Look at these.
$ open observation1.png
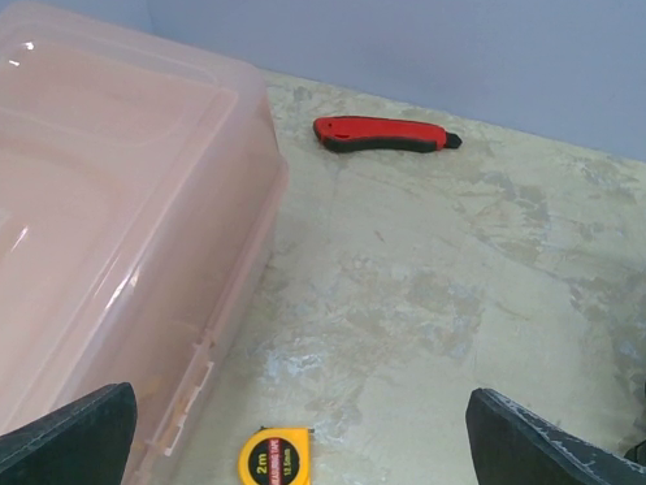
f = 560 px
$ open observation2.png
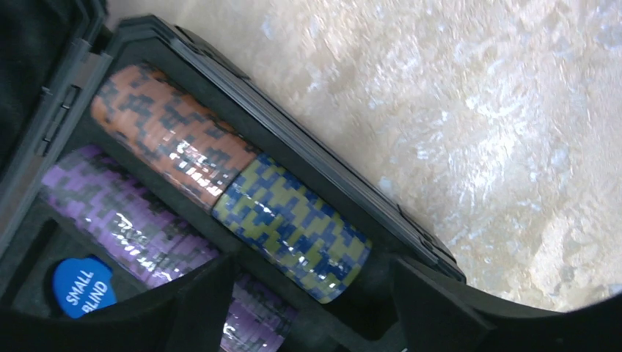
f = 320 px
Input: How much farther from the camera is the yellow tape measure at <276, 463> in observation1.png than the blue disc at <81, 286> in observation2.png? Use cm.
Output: 23.6
